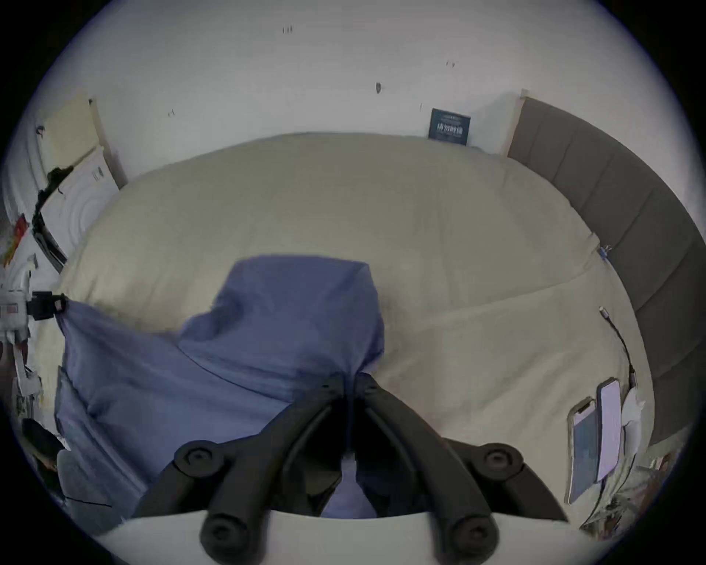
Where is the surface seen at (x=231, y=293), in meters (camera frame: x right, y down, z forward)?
(-0.128, 0.011, 0.196)

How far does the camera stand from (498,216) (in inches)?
12.27

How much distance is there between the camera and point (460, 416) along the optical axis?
0.150 m

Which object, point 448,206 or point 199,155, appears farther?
point 199,155

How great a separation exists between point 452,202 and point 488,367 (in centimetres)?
28.4

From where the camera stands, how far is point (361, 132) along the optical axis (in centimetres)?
66.1

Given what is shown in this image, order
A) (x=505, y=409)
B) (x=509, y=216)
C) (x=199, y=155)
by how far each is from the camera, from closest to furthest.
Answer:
(x=505, y=409), (x=509, y=216), (x=199, y=155)

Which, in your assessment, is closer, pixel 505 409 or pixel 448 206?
pixel 505 409

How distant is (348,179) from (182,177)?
0.600 m

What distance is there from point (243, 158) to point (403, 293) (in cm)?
62.8

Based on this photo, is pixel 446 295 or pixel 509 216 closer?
pixel 446 295

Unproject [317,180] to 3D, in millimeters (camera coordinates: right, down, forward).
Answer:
(-69, -200, 376)

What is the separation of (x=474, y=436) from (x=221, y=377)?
0.236 metres

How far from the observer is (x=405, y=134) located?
2.347 feet

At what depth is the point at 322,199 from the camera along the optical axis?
0.330 meters

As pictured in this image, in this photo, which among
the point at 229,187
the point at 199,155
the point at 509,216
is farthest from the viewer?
the point at 199,155

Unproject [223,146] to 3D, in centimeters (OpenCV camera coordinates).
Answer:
(-60.9, -64.4, 72.3)

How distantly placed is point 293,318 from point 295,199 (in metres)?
0.238

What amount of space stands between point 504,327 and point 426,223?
0.181 meters

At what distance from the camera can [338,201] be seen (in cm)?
32.4

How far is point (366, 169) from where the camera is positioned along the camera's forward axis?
0.408 m

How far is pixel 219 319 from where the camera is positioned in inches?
7.09

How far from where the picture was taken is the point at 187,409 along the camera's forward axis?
131mm
